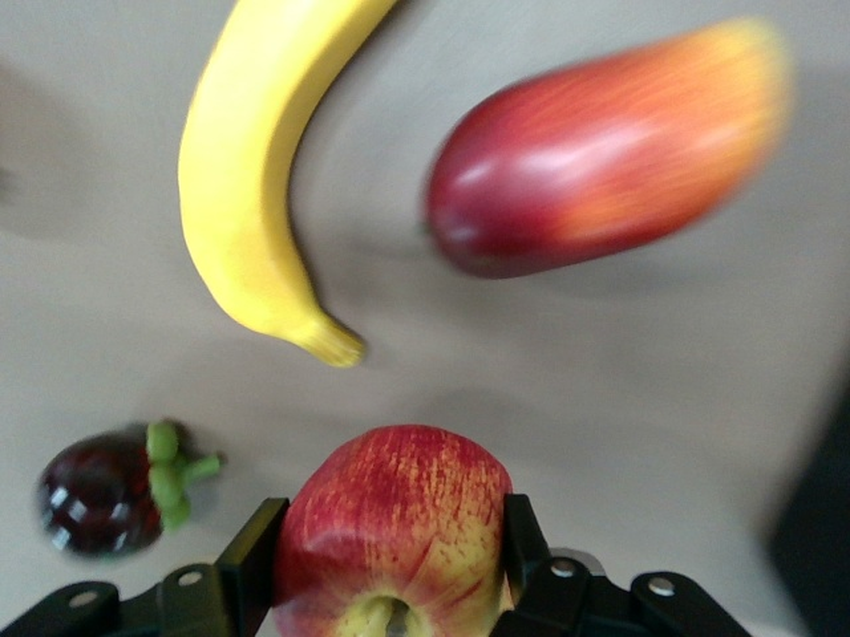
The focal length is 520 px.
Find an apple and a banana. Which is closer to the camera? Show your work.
Apple: pixel (391, 538), depth ≈ 12.4 cm
Banana: pixel (282, 49), depth ≈ 16.7 cm
Comparison: 12.4 < 16.7
Closer: apple
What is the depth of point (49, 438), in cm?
28.0
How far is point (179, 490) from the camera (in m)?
0.247
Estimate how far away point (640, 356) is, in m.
0.224
